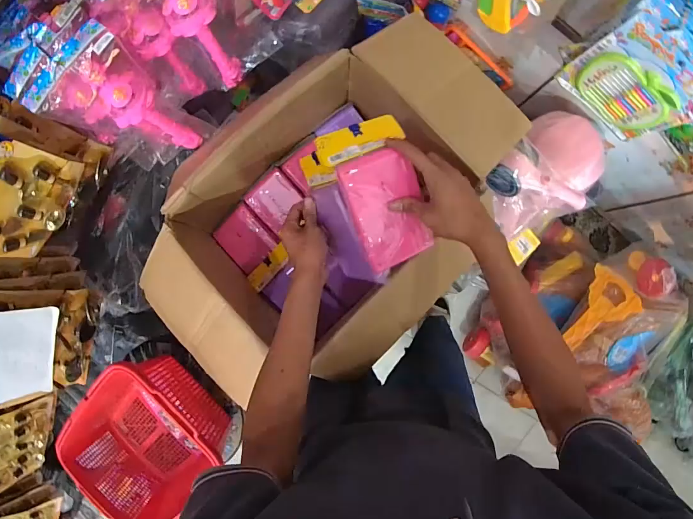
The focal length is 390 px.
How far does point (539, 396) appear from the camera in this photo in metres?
0.410

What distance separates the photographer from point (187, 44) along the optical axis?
625mm

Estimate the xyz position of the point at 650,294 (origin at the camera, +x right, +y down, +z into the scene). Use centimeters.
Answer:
(87.8, 11.8, 88.7)

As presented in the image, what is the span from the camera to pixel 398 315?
0.659 m

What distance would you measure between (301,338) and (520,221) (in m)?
0.624

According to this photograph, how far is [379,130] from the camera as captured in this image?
518 mm

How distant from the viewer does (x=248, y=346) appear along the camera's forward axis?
610 millimetres

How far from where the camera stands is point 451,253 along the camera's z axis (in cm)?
69.2

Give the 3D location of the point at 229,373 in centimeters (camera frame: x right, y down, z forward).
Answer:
(-20.9, 19.6, 63.8)

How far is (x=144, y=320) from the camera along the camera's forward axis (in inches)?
42.43

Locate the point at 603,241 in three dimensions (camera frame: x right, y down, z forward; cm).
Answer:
(114.1, -7.1, 147.6)

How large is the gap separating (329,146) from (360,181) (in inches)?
2.53

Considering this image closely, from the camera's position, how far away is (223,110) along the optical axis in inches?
53.75

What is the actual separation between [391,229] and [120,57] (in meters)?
0.466

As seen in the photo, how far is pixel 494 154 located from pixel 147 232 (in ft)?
2.952

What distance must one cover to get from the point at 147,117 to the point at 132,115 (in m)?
0.059

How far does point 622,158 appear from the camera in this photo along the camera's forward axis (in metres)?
1.053

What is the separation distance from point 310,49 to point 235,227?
476 millimetres
